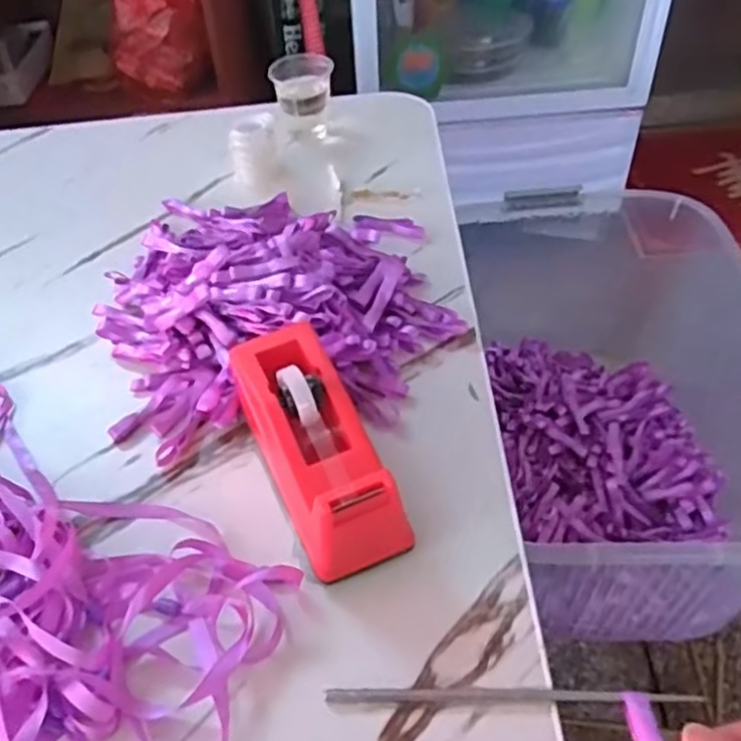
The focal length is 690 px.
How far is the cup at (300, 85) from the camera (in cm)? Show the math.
Endpoints: (267, 75), (332, 75)
Physical size ≈ 6.7 cm
Size in the image = 332 − 267 = 65 px
Depth = focal length × physical size ÷ size in the image = 690 × 6.7 ÷ 65 = 71.1 cm
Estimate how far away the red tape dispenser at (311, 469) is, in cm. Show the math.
Endpoints: (264, 334), (370, 568)
Physical size ≈ 15.7 cm
Size in the image = √((370 − 264)² + (568 − 334)²) = 257 px
Depth = focal length × physical size ÷ size in the image = 690 × 15.7 ÷ 257 = 42.2 cm
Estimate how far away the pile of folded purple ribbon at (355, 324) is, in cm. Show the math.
Endpoints: (96, 329), (469, 329)
Physical size ≈ 30.2 cm
Size in the image = 469 − 96 = 373 px
Depth = focal length × physical size ÷ size in the image = 690 × 30.2 ÷ 373 = 55.9 cm
